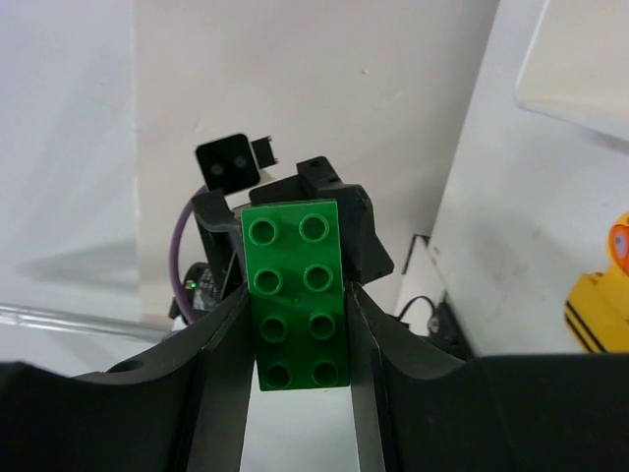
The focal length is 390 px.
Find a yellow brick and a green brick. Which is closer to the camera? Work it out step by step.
Yellow brick: at (600, 300), depth ≈ 24.5 cm
Green brick: at (297, 296), depth ≈ 12.7 cm
Comparison: 12.7 < 24.5
Closer: green brick
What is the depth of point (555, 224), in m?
0.35
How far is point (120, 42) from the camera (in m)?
0.66
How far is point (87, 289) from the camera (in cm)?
87.3
